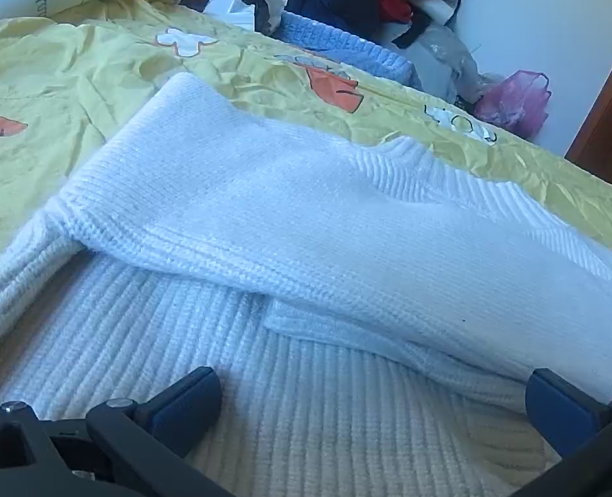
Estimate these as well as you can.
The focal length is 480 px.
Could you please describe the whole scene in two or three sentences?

A white ribbed knit garment lies partly folded on a yellow sheet printed with white and orange shapes. Two dark gripper fingers reach in from the lower corners of the view. In the background there are a textured blue item, some plastic bags including a pink one, and a pale wall.

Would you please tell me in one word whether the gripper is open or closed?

Open

delta depth the pink bag at (517, 102) vs the white knit sweater at (225, 448)? Reply in plain English.

From the viewpoint, the pink bag at (517, 102) is farther than the white knit sweater at (225, 448) by approximately 1595 millimetres.

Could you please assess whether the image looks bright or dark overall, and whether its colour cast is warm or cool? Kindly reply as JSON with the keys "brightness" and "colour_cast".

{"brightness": "bright", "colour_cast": "cool"}

I want to know how far the yellow carrot-print bed sheet at (24, 99) is from the camera. Reply in plain English.

In camera coordinates, the yellow carrot-print bed sheet at (24, 99) has a depth of 262 millimetres.

